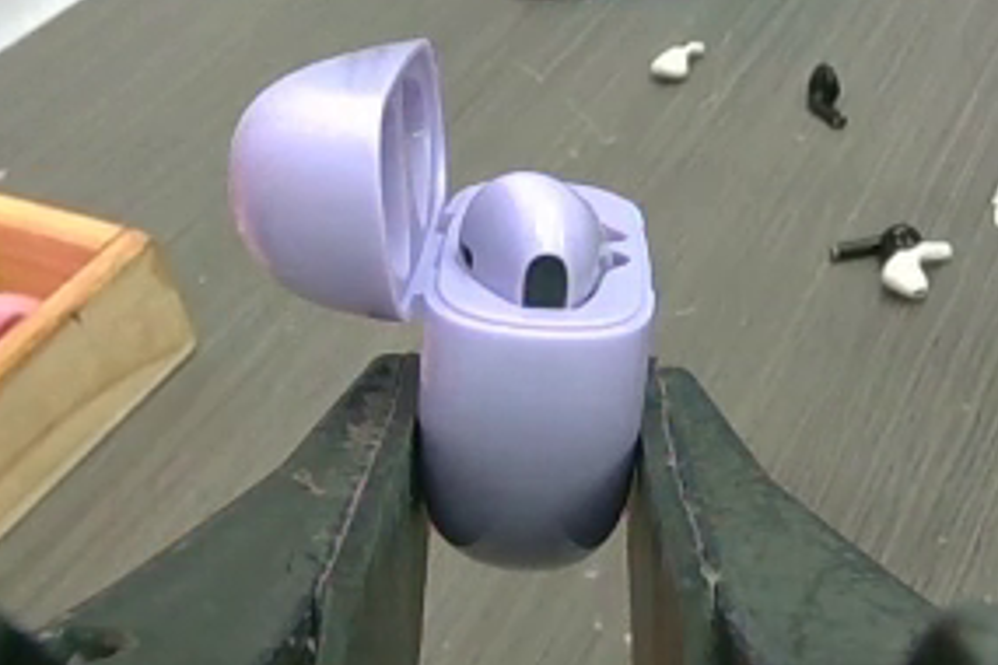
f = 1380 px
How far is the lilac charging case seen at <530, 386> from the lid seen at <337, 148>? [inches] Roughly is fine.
1 inch
